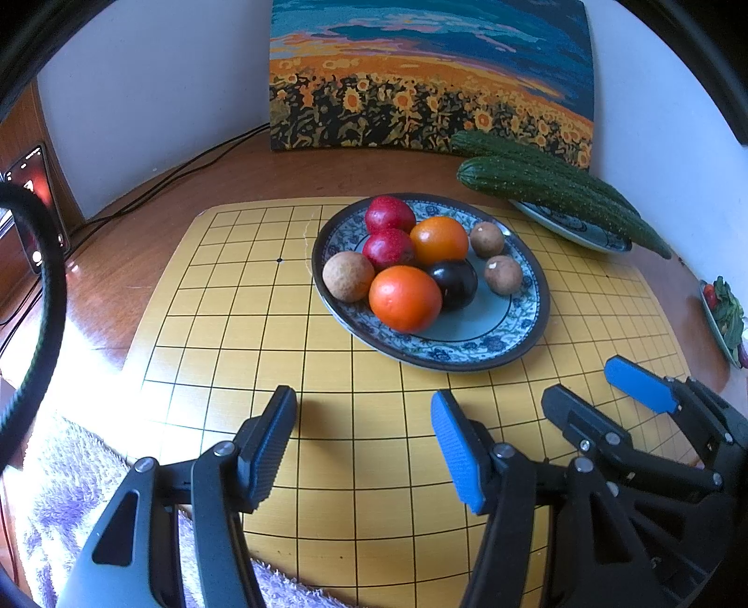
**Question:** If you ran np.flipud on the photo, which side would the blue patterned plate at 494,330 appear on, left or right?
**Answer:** Right

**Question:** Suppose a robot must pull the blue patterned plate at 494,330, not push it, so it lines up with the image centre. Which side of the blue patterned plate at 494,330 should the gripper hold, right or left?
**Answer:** Left

